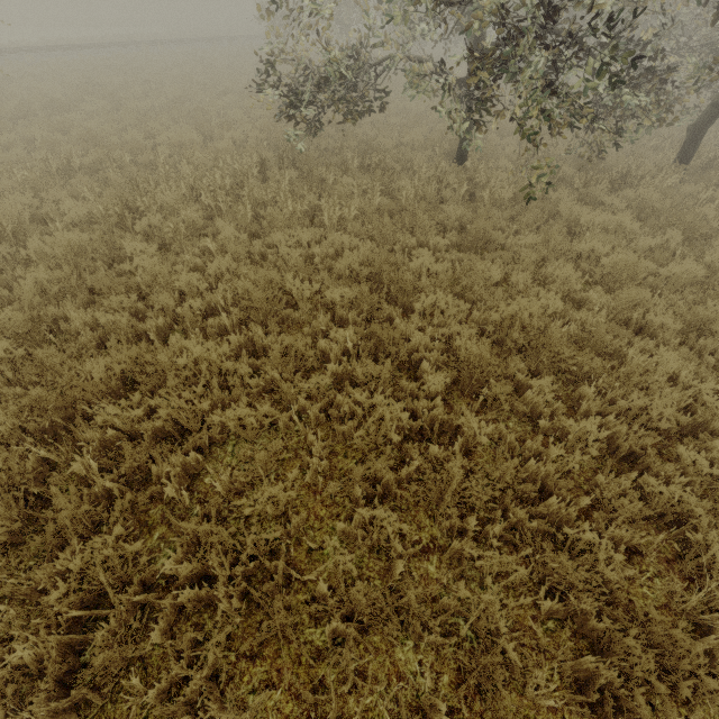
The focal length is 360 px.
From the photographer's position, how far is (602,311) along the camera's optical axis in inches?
214

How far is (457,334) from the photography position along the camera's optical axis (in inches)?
207

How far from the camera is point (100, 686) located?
262 centimetres

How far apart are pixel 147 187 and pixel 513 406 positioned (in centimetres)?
861

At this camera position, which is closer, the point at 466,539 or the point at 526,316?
the point at 466,539

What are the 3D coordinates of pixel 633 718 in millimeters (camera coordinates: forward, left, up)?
(2385, -1815, -2381)

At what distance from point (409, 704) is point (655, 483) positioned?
2.96m

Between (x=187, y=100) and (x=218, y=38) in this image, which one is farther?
(x=218, y=38)

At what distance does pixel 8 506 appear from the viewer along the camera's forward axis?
3236 millimetres

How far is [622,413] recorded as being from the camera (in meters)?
4.21

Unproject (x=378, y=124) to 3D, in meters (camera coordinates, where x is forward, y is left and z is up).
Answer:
(12.95, -0.67, 8.48)

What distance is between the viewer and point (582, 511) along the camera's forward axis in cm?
364

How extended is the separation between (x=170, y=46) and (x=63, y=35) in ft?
106

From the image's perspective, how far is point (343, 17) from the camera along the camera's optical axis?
2311cm

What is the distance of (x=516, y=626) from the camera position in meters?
2.95

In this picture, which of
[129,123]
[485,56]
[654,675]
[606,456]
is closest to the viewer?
[654,675]

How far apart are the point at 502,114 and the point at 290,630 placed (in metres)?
7.57

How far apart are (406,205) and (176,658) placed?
24.9 ft

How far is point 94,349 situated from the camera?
195 inches

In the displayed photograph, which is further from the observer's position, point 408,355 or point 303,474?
point 408,355

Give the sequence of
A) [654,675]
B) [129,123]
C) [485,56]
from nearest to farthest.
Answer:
[654,675] < [485,56] < [129,123]

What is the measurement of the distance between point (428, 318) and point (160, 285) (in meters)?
4.17
